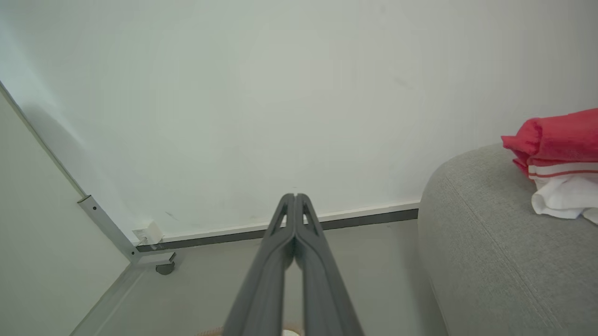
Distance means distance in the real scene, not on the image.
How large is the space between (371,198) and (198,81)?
589 millimetres

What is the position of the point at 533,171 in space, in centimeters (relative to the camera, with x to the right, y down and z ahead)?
(26.0, 0.3, 23.8)

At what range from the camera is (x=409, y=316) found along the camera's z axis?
46.4cm

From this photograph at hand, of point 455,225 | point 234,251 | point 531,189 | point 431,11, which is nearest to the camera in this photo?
point 531,189

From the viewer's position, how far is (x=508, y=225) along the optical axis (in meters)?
0.240

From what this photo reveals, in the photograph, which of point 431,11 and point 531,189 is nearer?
point 531,189

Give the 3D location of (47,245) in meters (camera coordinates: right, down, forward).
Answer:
(-0.682, 0.211, 0.585)

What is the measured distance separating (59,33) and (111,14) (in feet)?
0.631

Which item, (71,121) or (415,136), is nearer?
(415,136)

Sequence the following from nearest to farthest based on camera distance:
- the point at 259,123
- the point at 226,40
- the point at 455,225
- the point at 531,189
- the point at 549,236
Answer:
the point at 549,236 < the point at 531,189 < the point at 455,225 < the point at 226,40 < the point at 259,123

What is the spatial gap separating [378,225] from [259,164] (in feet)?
1.356

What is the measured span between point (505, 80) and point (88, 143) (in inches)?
47.31

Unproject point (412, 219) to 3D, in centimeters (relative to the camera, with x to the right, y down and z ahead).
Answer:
(35.2, 15.7, 68.8)

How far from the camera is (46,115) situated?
2.325 ft

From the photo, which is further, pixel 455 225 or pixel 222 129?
pixel 222 129

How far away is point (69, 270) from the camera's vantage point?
0.620 meters

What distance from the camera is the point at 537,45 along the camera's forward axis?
446 millimetres

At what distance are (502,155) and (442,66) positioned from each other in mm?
271

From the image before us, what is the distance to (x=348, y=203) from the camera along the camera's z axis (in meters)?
0.713

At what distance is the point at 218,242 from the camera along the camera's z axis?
86.7 cm

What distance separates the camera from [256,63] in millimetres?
553

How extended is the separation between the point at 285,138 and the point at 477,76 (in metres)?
0.479

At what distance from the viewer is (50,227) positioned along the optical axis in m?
0.598
